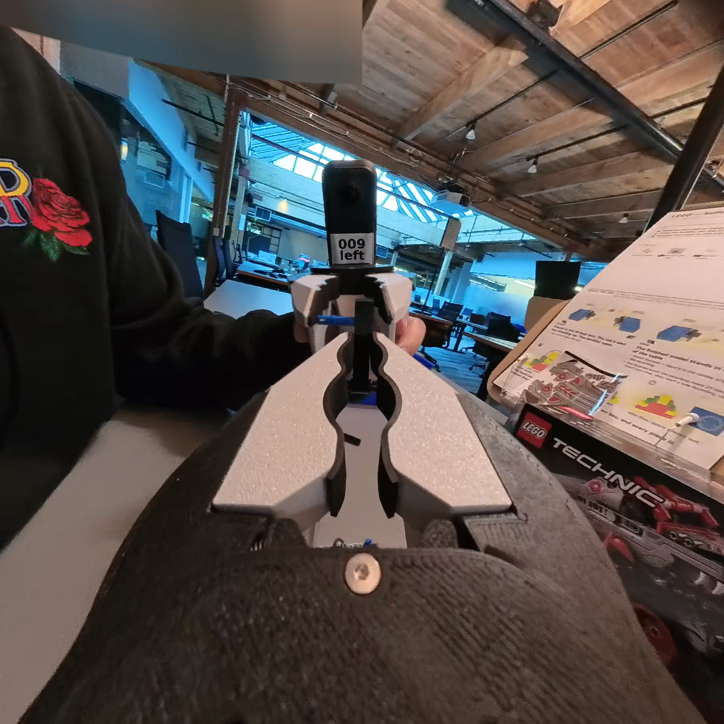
Let me know the depth of the blue pin @ (x=335, y=320).
[A] 15.3 cm
[B] 31.6 cm
A
What's the range from the camera to the spot at pixel (x=550, y=16)?
[A] 231.8 cm
[B] 482.5 cm
A
Tell me the distance between the stand @ (x=646, y=352) and the blue pin @ (x=335, y=320).
[A] 132.5 cm
[B] 78.6 cm
[C] 46.7 cm
C
Please tell me whether the stand @ (x=646, y=352) or the beam @ (x=362, y=352) is farther from the camera.
[A] the beam
[B] the stand
B
At what distance from the camera does the spot at pixel (x=677, y=262) appear?
[A] 45.5 cm
[B] 29.1 cm
A
Distance to the spot at pixel (x=700, y=76) exceeds distance to the spot at pixel (x=121, y=254) by how much?
[A] 690.2 cm
[B] 390.6 cm
[C] 221.1 cm
C
